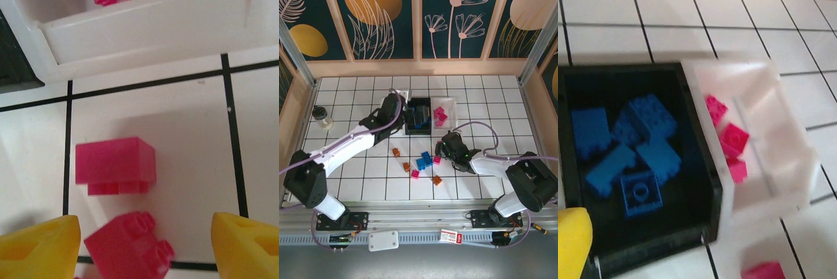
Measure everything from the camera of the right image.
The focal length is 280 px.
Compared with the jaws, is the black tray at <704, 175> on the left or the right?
Pretty sure it's left.
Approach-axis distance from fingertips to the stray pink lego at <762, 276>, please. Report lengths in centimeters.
The stray pink lego at <762, 276> is 10.4 centimeters ahead.
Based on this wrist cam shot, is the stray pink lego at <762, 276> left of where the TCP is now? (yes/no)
No.
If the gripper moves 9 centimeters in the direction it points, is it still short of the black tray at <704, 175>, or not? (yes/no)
Yes.
